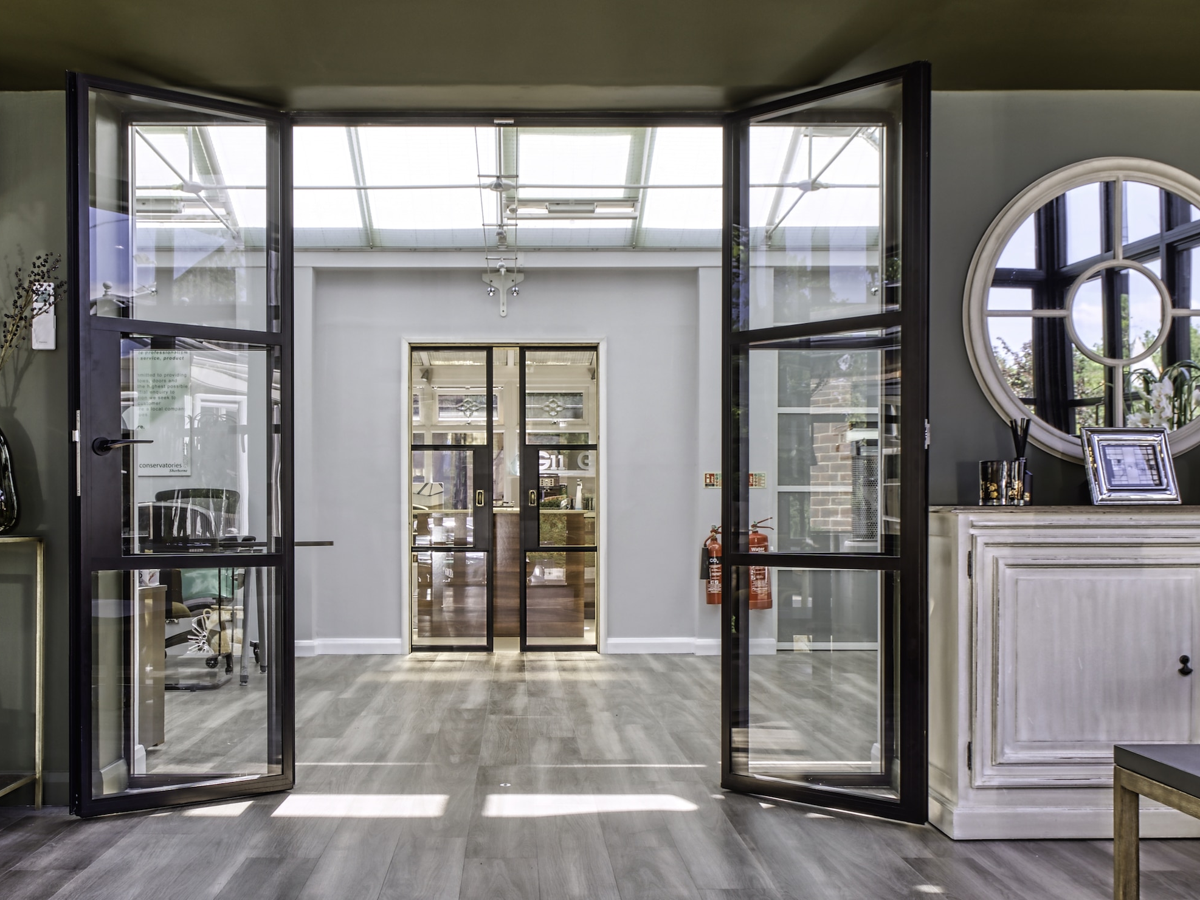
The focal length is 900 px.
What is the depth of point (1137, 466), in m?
3.070
